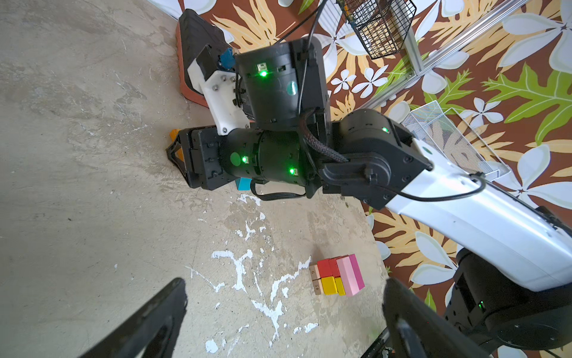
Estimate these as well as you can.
Prompt: Does the gap between the lens and the spot at pixel <125, 235> exceed 4 inches? (yes/no)
Response: yes

Prompt: I'm trying to tell which is farther from the camera, the spot at pixel <248, 147> or the spot at pixel <361, 54>.
Response: the spot at pixel <361, 54>

Prompt: What's the depth to the spot at pixel <299, 136>?
Response: roughly 6.6 inches

Prompt: Is it the spot at pixel <387, 109> or the spot at pixel <427, 246> that's closer to the camera?
Response: the spot at pixel <427, 246>

Prompt: Depth estimate for the spot at pixel <123, 158>, please.
Response: roughly 9.9 inches

Prompt: Between the spot at pixel <125, 235> and the spot at pixel <248, 147>, how far is it?
Response: roughly 6.5 inches

Prompt: What is the distance between the spot at pixel <427, 246> and the spot at pixel <361, 54>, measured point to point?
Response: roughly 25.9 inches

